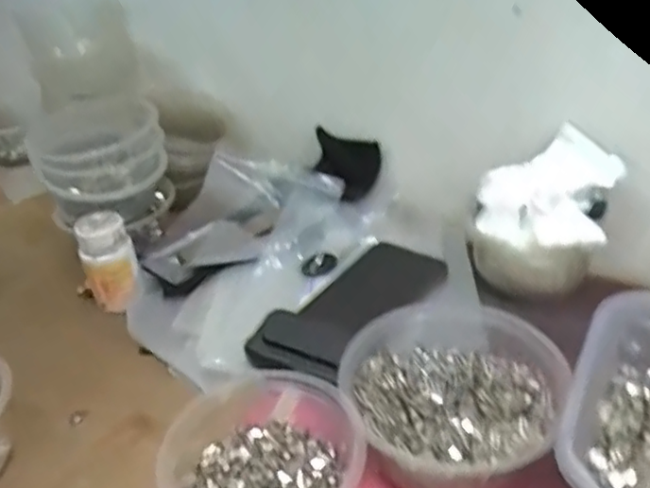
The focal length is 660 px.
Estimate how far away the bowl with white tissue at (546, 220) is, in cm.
56.4
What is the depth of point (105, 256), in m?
0.561
